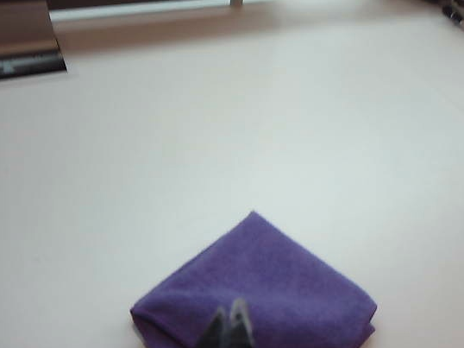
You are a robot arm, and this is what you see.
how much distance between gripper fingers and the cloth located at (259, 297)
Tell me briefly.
Roughly 233 millimetres.
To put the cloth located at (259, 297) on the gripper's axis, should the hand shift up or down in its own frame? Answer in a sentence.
It's down.
